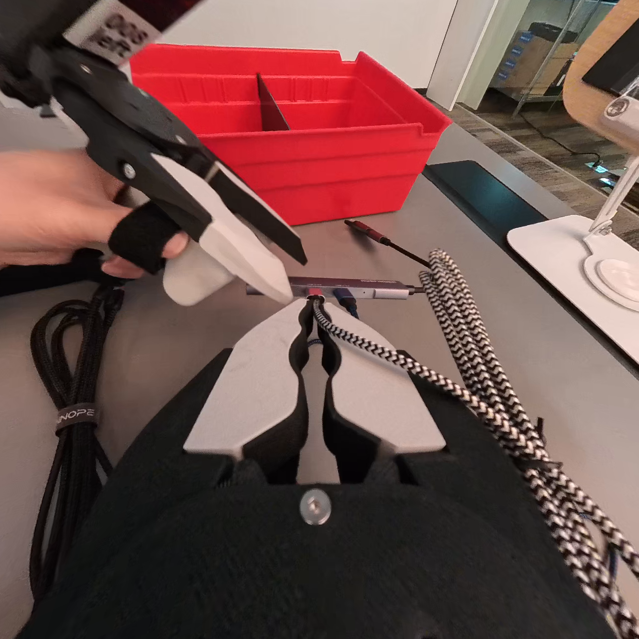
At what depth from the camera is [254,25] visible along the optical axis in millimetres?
1957

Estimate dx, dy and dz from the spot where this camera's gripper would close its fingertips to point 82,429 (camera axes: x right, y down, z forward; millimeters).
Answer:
(-140, 73, 15)

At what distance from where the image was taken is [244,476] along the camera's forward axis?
0.06 meters

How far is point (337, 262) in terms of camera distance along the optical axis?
0.28 meters

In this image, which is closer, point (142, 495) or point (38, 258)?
point (142, 495)

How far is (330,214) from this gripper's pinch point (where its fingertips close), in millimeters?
200

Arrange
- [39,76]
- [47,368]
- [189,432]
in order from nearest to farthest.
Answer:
[189,432]
[39,76]
[47,368]

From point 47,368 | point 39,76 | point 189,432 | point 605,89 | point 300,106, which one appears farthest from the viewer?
point 300,106

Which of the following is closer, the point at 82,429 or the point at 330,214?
the point at 82,429

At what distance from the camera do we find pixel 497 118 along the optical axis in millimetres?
2672

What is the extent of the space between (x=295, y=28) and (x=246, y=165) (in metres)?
2.79

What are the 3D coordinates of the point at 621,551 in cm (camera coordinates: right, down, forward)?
(6.2, 4.8, 5.5)

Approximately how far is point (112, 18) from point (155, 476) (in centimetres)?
18.7

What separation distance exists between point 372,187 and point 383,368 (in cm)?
26.4

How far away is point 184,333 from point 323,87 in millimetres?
379

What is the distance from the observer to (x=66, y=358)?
200mm

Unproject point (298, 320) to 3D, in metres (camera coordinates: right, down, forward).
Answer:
(-0.009, 0.001, 0.110)

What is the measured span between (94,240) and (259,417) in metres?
0.14

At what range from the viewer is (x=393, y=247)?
0.30 metres

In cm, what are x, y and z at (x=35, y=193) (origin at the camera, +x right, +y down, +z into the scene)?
(-14.0, -6.2, 13.2)

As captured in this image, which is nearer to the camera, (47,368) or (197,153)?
(197,153)

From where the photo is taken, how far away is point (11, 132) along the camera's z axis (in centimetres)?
35.2

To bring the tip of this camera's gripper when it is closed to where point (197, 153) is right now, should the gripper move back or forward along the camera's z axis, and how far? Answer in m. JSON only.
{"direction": "forward", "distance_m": 0.019}

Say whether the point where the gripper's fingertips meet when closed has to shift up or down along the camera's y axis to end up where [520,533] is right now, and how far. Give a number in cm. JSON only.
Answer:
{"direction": "down", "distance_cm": 4.7}

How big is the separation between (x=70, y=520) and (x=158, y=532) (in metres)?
0.16

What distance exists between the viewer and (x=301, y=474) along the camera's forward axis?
0.17m

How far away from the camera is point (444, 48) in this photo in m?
2.53
